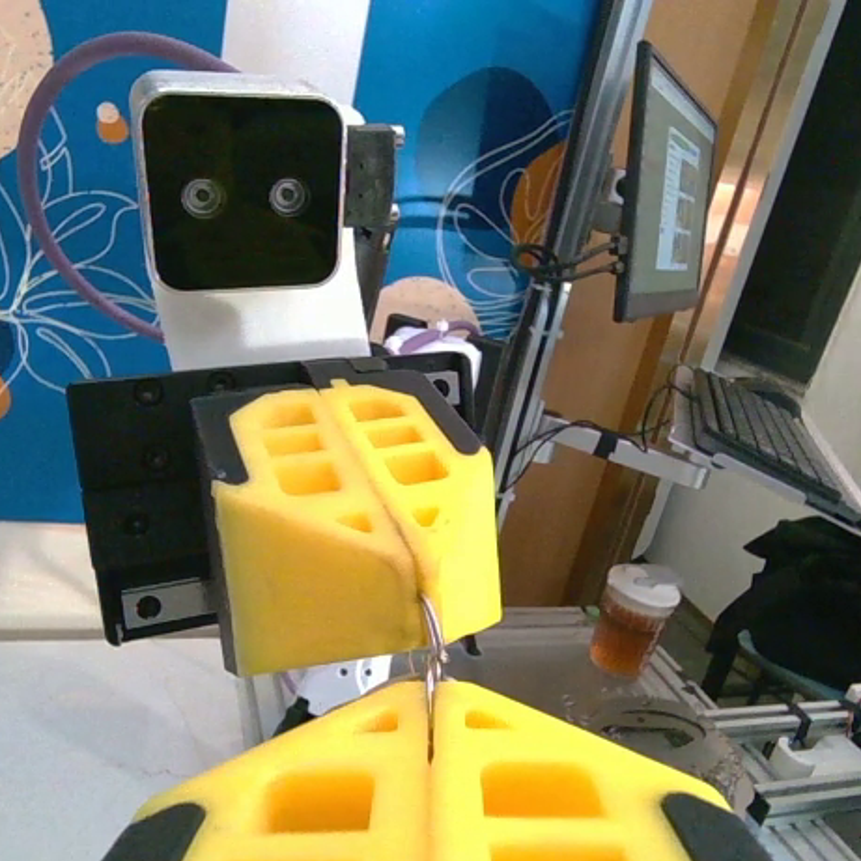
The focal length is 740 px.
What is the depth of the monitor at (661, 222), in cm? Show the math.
Actual span ~ 22.1 cm
Endpoints: (651, 314), (677, 79)
Span in pixels = sqrt((677 - 651)**2 + (314 - 79)**2) = 236 px
Distance from the camera = focal length * actual span / span in pixels = 740 * 22.1 / 236 = 69.3 cm
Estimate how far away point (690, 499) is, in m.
2.830
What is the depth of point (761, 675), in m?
1.863
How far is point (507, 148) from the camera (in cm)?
76.0
